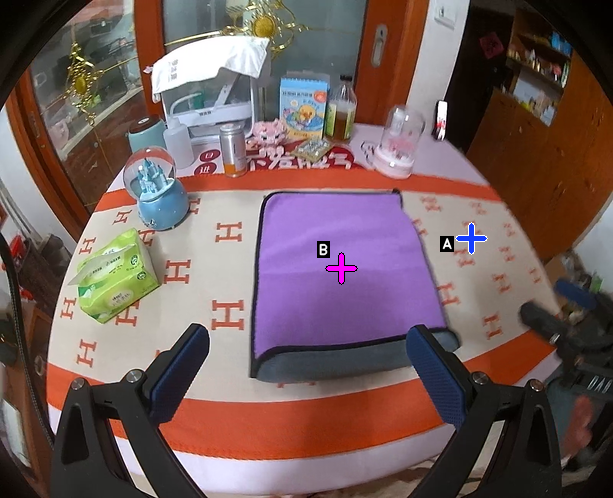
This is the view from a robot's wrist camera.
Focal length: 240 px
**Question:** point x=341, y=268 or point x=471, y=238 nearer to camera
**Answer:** point x=341, y=268

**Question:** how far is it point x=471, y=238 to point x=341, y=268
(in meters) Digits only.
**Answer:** 0.328

